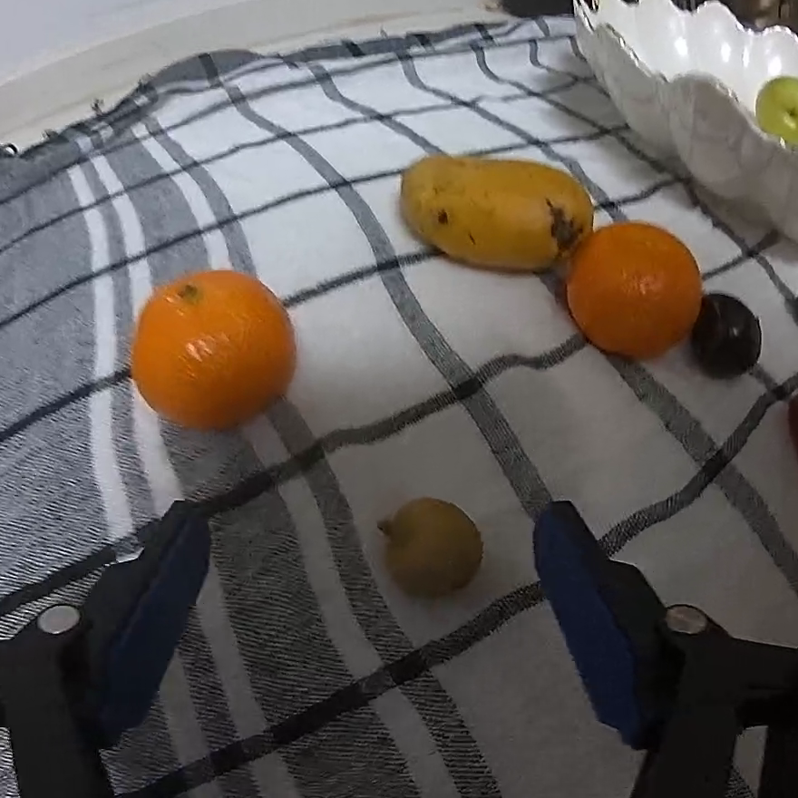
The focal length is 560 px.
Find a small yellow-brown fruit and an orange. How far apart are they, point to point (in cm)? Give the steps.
Small yellow-brown fruit: pixel (430, 544), depth: about 11.8 cm
Orange: pixel (212, 348), depth: about 13.9 cm
Gap across the image: about 6.9 cm
Depth gap = 13.9 - 11.8 = 2.1 cm
Distance = sqrt(gap across the image^2 + depth gap^2) = sqrt(6.9^2 + 2.1^2) = 7.2 cm
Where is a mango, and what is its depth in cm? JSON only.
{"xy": [494, 211], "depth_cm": 17.6}
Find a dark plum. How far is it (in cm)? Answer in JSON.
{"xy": [725, 335], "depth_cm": 15.3}
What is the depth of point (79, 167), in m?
0.279
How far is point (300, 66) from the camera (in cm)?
34.1
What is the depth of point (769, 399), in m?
0.156
